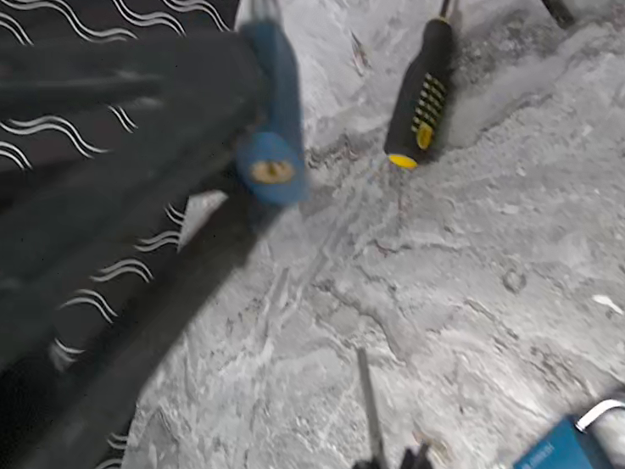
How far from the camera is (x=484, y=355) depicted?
0.933ft

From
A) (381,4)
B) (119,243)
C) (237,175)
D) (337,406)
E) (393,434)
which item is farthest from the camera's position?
(381,4)

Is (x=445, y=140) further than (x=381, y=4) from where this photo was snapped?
No

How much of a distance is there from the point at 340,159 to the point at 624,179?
0.234 meters

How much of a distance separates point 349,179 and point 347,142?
3.1 centimetres

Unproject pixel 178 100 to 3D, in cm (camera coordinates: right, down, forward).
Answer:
(-2.1, -2.0, 9.3)

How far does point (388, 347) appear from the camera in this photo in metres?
0.346

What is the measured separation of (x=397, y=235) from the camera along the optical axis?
14.17 inches

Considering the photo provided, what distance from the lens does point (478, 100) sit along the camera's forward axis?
1.065 ft

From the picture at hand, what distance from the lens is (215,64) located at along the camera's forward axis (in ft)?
0.315

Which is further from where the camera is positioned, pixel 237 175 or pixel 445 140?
pixel 445 140

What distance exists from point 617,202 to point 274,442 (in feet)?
0.934

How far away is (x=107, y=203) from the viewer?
8.6 centimetres

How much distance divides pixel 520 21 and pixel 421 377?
19.9 centimetres

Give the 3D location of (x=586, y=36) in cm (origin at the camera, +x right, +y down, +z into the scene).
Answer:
(14.2, -9.6, 26.8)

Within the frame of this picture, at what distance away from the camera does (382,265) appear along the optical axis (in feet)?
1.198

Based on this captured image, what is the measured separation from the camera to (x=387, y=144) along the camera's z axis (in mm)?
344

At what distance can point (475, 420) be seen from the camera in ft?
0.925

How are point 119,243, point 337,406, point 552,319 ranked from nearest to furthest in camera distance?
point 119,243 → point 552,319 → point 337,406

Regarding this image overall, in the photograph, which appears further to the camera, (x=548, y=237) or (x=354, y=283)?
(x=354, y=283)

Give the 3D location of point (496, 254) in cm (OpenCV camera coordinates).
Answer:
(9.7, 0.9, 29.0)

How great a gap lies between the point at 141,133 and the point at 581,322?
8.53 inches

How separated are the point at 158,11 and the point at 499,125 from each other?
0.556m
